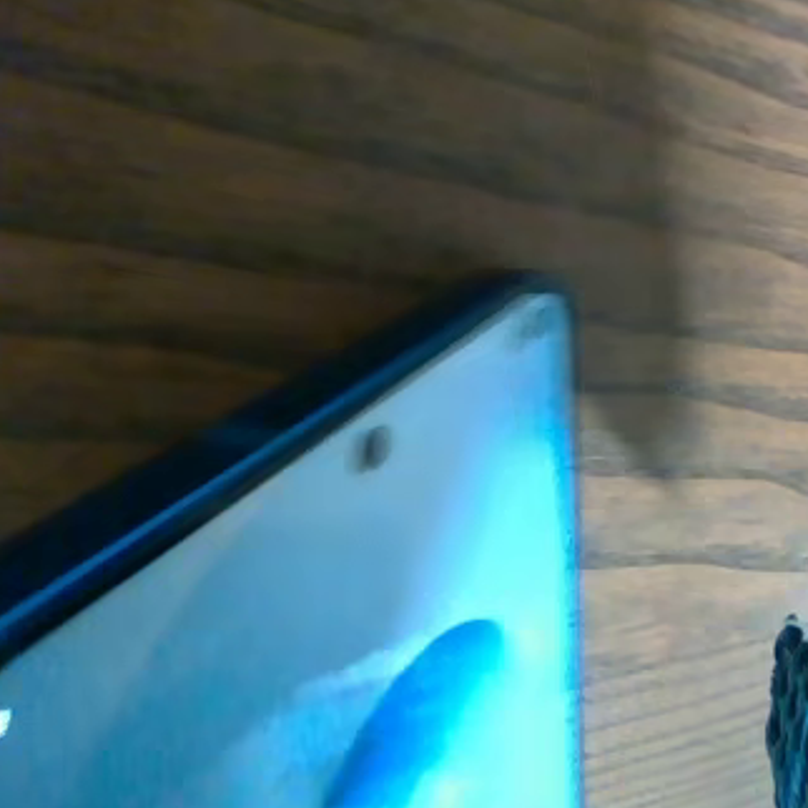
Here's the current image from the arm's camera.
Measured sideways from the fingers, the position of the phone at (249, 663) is 3 centimetres left.
